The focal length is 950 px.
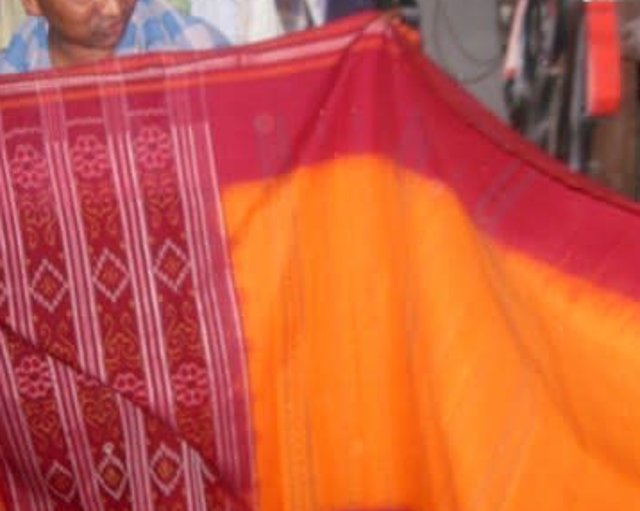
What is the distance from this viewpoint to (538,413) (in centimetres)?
147

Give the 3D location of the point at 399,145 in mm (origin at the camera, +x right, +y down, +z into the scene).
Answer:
(145, -201, 1753)

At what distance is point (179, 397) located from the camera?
1.87m

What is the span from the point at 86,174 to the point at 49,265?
7.5 inches

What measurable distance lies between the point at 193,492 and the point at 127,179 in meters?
0.65

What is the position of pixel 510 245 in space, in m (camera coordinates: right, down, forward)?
(0.30, -0.02, 1.51)

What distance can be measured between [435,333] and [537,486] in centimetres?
31

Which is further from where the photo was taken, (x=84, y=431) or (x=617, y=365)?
(x=84, y=431)

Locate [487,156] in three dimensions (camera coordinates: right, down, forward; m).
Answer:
(0.28, -0.17, 1.62)

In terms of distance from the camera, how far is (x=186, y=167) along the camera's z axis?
6.03ft

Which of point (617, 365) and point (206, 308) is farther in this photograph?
point (206, 308)

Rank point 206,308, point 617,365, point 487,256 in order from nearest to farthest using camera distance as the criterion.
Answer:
1. point 617,365
2. point 487,256
3. point 206,308

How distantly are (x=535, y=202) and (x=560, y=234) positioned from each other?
9cm

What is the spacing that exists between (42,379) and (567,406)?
1.01m

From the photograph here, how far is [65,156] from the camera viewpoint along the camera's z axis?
1815 millimetres

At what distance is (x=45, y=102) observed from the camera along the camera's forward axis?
1.81 metres

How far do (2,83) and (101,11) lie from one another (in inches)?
27.3

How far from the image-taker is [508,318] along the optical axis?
1532 mm

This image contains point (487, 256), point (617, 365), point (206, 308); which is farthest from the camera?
point (206, 308)

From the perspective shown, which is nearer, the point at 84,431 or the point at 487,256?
the point at 487,256

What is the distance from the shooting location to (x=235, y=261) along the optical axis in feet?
6.06

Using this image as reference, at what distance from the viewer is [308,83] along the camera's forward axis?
5.94 ft

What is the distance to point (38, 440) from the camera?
1872mm
